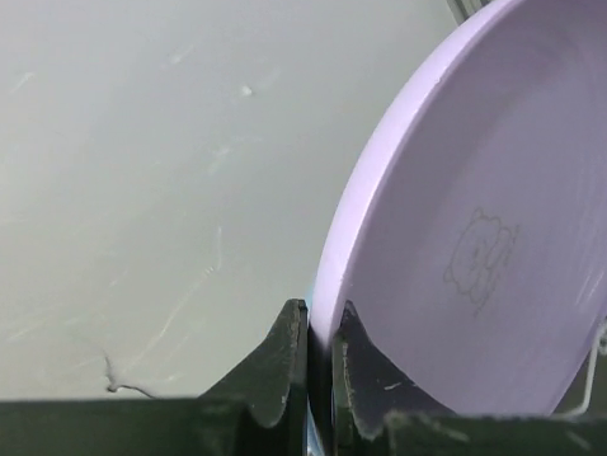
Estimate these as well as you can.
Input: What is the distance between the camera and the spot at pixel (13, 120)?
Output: Close to 327 millimeters.
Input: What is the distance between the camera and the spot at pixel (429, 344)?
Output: Close to 182 millimeters.
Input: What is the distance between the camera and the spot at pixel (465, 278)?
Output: Close to 188 millimeters.
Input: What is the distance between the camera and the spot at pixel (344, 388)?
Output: Close to 81 millimeters.
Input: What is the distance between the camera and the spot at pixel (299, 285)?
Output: Close to 482 millimeters.
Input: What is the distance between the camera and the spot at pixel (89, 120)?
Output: Close to 349 millimeters.
